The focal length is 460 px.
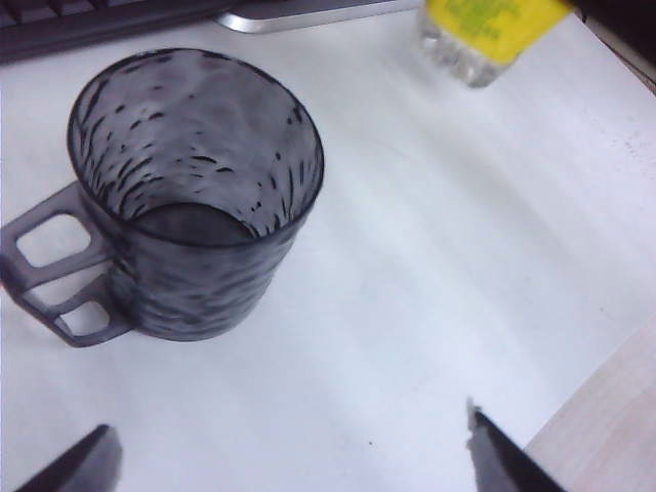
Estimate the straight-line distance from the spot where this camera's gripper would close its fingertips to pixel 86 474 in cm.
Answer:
3.7

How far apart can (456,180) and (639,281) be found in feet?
0.48

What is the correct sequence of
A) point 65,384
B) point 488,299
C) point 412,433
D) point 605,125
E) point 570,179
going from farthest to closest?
point 605,125 → point 570,179 → point 488,299 → point 412,433 → point 65,384

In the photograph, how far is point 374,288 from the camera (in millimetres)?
254

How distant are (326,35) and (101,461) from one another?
319 mm

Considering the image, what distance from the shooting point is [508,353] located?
263 millimetres

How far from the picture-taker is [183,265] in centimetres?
14.2

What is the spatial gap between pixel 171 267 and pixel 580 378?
0.791 feet

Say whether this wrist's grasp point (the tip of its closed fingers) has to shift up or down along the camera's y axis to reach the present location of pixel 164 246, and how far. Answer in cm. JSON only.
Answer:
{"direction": "up", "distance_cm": 3.8}

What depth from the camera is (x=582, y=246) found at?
1.059 feet

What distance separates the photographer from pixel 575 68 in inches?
16.56

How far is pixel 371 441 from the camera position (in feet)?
0.71

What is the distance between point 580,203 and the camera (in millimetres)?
342

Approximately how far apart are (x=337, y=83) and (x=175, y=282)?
0.21m

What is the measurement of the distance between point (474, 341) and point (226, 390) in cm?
13.6

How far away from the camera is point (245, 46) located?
30.6 centimetres

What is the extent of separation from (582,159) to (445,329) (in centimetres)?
20.6

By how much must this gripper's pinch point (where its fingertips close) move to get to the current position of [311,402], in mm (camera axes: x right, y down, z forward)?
(-3, 34, 120)

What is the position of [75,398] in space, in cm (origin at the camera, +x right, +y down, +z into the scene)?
(-10.4, 6.0, 18.6)

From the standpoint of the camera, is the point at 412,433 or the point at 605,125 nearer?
the point at 412,433

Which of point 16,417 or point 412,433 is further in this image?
point 412,433

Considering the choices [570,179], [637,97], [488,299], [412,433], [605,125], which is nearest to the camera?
[412,433]

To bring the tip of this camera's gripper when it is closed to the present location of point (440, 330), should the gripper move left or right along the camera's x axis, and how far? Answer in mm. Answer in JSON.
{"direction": "right", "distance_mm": 66}

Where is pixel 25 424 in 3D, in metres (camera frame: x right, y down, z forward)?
(-0.118, 0.067, 0.176)

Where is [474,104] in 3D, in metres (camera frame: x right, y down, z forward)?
(0.105, -0.109, 0.356)

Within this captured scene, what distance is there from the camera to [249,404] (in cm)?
20.6

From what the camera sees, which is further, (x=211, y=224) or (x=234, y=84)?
(x=211, y=224)
